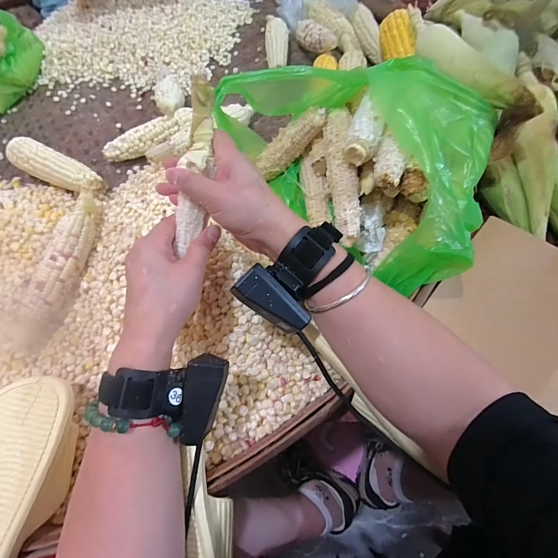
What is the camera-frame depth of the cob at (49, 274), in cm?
42.1
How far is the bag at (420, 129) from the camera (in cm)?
39.0
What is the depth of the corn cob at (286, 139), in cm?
41.4
